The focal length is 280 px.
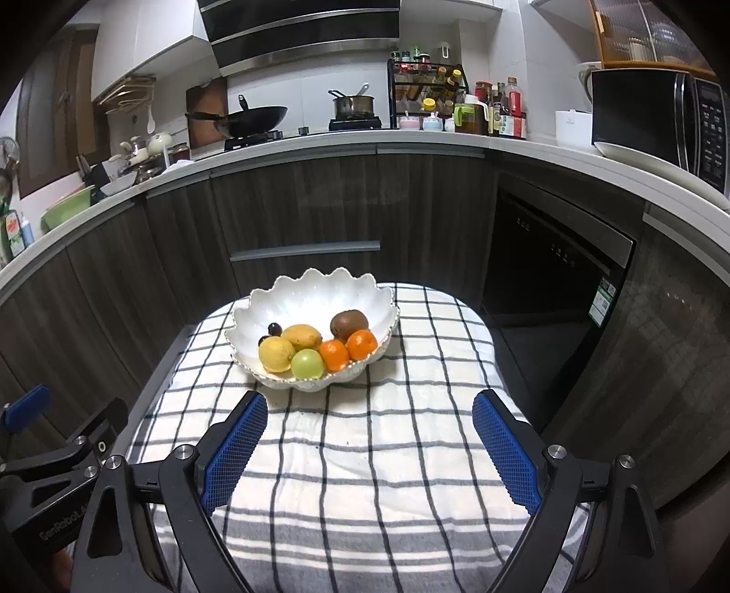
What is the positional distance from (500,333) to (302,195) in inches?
32.62

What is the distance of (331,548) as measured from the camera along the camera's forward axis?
0.214 m

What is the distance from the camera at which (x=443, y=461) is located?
0.296 meters

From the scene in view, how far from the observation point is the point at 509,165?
680 millimetres

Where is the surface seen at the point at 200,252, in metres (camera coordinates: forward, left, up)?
(0.975, 0.692, 0.249)

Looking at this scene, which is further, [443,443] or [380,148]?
[380,148]

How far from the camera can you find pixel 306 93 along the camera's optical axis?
1052 millimetres

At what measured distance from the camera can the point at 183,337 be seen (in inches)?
46.24

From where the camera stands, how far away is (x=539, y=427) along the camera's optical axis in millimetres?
613

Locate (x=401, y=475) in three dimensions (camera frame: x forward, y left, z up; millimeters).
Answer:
(287, -37, -187)

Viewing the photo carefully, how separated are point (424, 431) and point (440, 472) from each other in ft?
0.202

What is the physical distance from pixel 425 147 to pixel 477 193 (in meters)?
0.239

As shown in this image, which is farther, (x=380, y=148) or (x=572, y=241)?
(x=380, y=148)

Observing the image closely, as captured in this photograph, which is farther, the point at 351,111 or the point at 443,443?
the point at 351,111

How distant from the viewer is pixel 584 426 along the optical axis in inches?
16.45

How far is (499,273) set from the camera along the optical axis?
0.880 metres

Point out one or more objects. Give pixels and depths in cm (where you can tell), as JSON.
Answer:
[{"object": "microwave", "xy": [657, 119]}, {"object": "dishwasher", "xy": [548, 265], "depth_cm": 57.2}]

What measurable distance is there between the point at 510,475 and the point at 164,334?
4.515 feet
